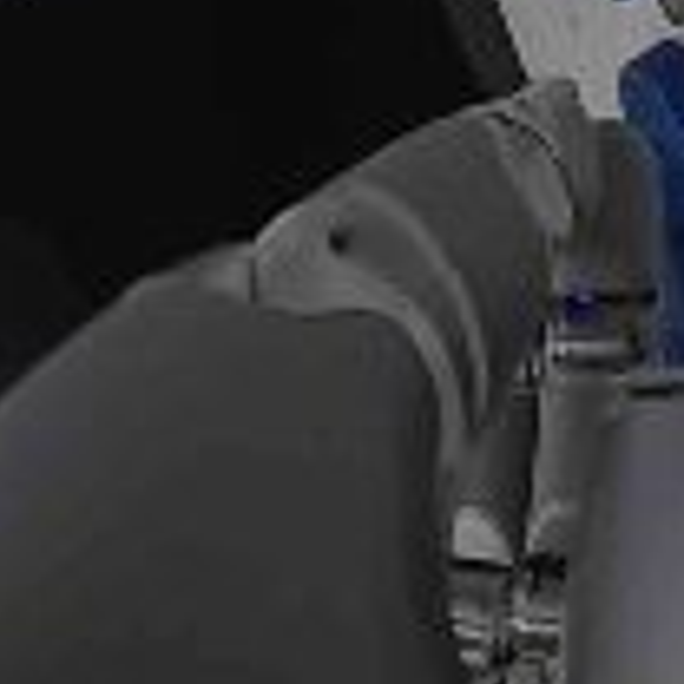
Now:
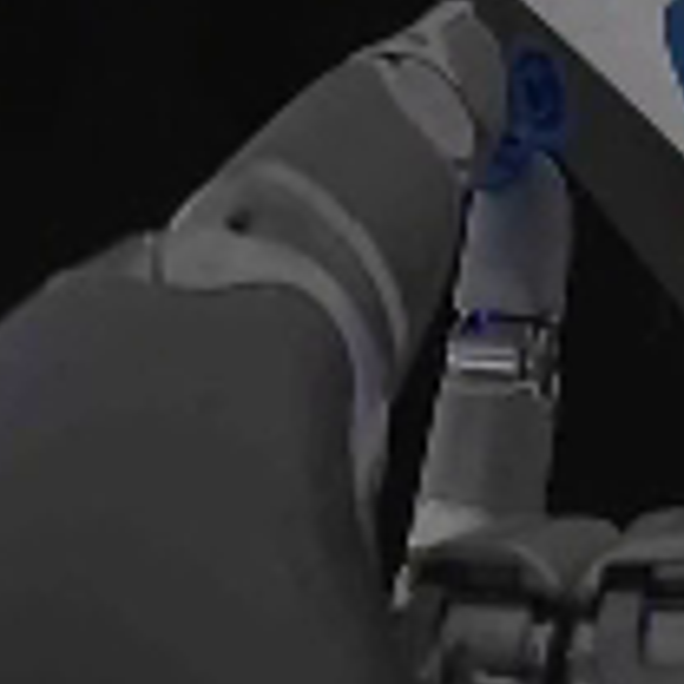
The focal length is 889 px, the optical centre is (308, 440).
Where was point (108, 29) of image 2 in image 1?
[139, 13]
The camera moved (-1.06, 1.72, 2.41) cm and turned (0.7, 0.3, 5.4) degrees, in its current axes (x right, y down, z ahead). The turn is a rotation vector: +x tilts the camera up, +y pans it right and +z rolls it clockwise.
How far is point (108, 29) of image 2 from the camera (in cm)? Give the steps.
Same point in image 1: (139, 13)
Lens distortion: too large to triangulate
Depth by eye ≈ 128.9 cm
